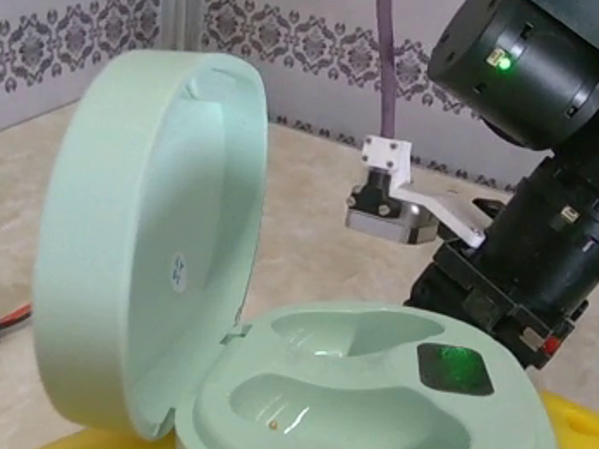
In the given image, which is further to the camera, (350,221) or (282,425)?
(350,221)

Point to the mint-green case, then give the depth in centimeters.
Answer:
(369, 432), 7.3 centimeters

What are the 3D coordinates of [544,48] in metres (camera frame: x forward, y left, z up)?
(0.254, -0.096, 0.069)

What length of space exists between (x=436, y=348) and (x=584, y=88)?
20.9 centimetres

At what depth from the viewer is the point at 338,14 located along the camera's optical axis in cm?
76.6

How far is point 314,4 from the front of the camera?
774mm

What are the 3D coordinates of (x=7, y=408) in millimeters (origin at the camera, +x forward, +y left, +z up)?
(388, 159, -101)

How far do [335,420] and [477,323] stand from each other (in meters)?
0.23

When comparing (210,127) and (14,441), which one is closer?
(210,127)

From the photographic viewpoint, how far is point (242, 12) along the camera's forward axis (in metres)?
0.82

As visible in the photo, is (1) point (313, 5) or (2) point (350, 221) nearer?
(2) point (350, 221)

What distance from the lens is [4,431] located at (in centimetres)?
37.5

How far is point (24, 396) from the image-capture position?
396 mm

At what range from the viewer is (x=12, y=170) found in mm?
611

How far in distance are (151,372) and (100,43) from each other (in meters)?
0.75

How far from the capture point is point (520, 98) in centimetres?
26.3

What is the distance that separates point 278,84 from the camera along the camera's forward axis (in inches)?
33.11

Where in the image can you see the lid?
(146, 235)

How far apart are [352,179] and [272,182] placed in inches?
3.20
